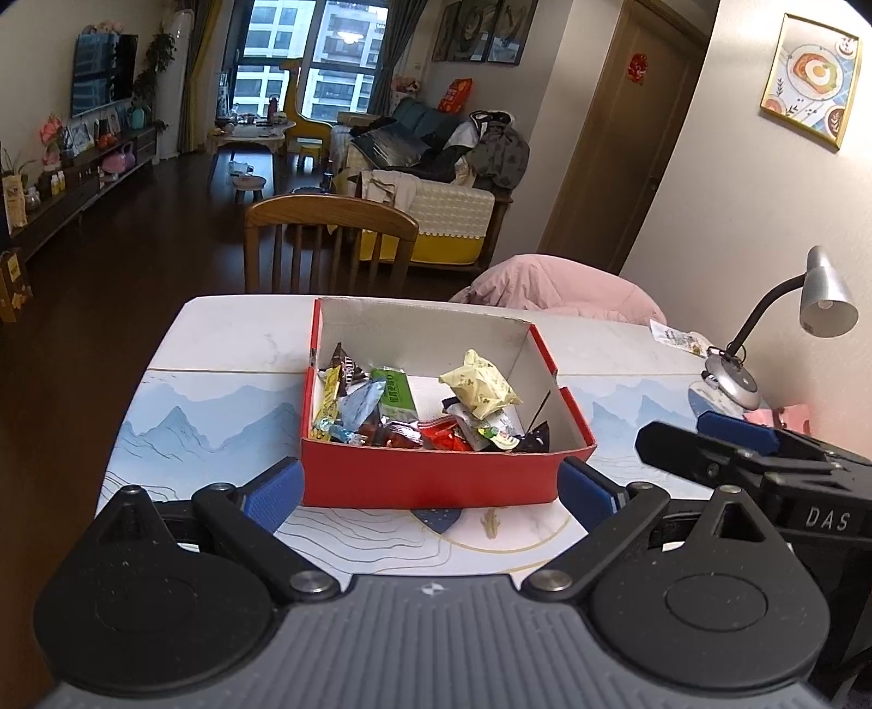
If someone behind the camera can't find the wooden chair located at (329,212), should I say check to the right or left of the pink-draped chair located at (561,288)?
left
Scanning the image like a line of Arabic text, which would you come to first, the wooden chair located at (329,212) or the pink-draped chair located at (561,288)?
the pink-draped chair
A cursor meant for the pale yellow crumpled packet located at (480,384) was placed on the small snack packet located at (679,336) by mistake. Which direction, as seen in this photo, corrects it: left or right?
left
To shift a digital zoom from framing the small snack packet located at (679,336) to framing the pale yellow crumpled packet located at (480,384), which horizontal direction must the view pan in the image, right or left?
left
